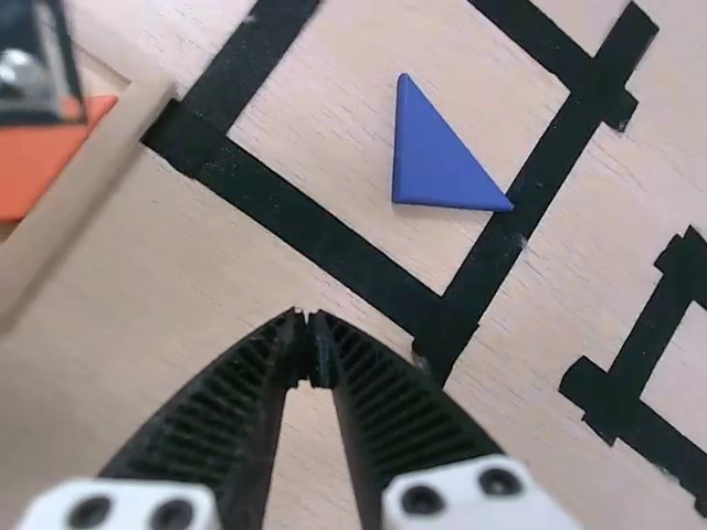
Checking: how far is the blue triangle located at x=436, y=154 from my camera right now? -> around 187 millimetres
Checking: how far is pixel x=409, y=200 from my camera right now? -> around 185 millimetres
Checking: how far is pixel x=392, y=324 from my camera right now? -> around 189 millimetres
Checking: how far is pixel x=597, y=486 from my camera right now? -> around 204 millimetres
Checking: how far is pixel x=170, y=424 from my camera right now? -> around 91 millimetres
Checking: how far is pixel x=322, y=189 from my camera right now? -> around 185 millimetres
